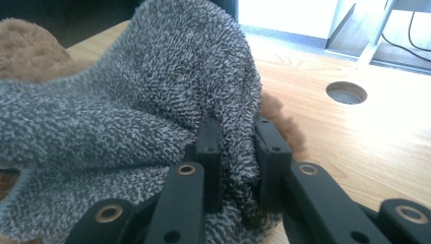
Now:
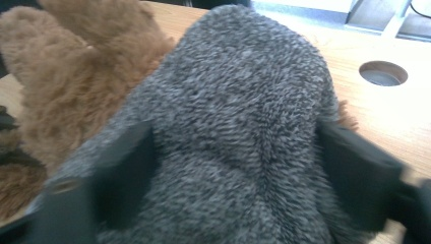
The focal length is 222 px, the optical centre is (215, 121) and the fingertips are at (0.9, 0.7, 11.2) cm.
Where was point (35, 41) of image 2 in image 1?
[23, 51]
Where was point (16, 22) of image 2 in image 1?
[7, 33]
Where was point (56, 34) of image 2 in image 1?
[44, 46]
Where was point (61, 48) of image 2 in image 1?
[48, 59]
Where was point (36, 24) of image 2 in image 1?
[26, 36]
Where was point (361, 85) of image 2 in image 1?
[327, 103]
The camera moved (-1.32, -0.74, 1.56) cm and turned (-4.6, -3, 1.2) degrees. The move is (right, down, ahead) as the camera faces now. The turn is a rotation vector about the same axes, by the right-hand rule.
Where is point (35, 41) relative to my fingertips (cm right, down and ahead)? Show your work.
In image 1: (23, 51)
Lens distortion: small
Corrected for the turn = (23, 51) rotated by (4.6, 3, -1.2) degrees = (36, 38)
Disparity in y = 38 − 41 = -3 px, too small to triangulate
Depth ≈ 18.9 cm
Right of the camera ≈ -15.5 cm
Down from the camera ≈ -6.9 cm
From the fingertips = (right, down, depth) − fingertips = (-15.5, -6.9, 18.9) − (0.9, 0.7, 11.2) = (-16.4, -7.6, 7.7) cm
Would the fingertips close on that exact spot? no
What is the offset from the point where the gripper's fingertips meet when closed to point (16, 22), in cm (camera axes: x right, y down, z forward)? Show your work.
In image 1: (7, 33)
Lens distortion: small
Corrected for the turn = (7, 33) rotated by (4.6, 3, -1.2) degrees = (19, 21)
Disparity in x = 19 − 16 = 3 px, too small to triangulate
Depth ≈ 19.8 cm
Right of the camera = (x − centre x) × depth / focal length = (16 − 215) × 19.8 / 222 = -17.7 cm
Down from the camera = (y − centre y) × depth / focal length = (22 − 121) × 19.8 / 222 = -8.8 cm
From the fingertips = (right, down, depth) − fingertips = (-17.7, -8.8, 19.8) − (0.9, 0.7, 11.2) = (-18.6, -9.5, 8.6) cm
Would the fingertips close on that exact spot? no
